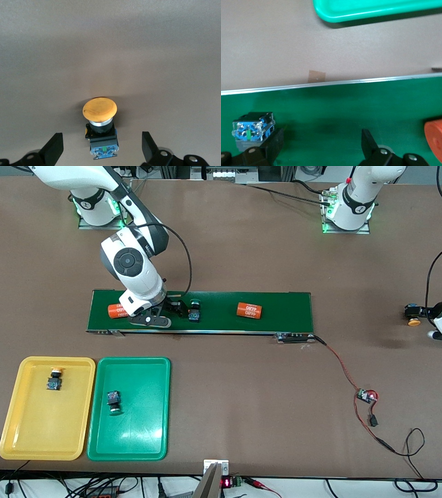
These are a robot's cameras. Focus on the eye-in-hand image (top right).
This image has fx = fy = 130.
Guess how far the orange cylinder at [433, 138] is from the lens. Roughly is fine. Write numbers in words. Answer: fifteen centimetres
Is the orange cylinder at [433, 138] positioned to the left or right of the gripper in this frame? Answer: right
